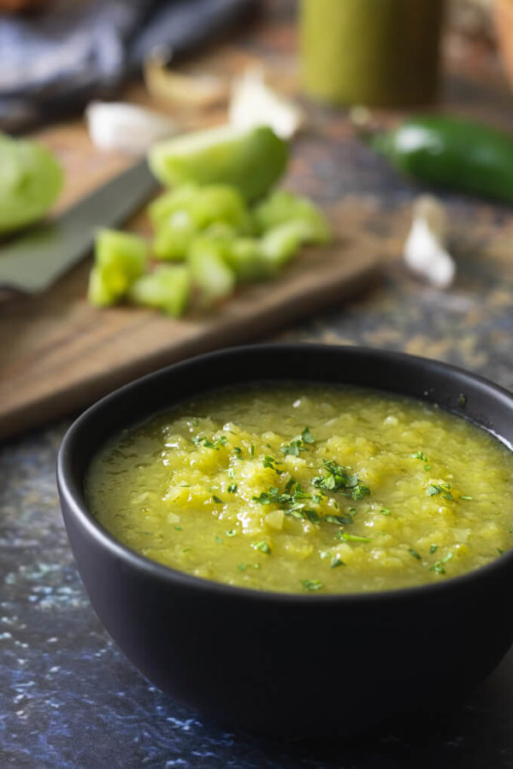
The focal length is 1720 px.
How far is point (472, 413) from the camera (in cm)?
42.4
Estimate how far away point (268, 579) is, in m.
0.378
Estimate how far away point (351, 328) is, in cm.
55.9
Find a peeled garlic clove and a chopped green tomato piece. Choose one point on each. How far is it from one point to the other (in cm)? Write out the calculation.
Peeled garlic clove: pixel (429, 243), depth ≈ 59.2 cm
Chopped green tomato piece: pixel (221, 159), depth ≈ 60.7 cm
Gap across the image ≈ 7.8 cm
Depth gap = 60.7 - 59.2 = 1.5 cm
Straight-line distance = sqrt(gap across the image^2 + depth gap^2) = sqrt(7.8^2 + 1.5^2) = 7.9 cm
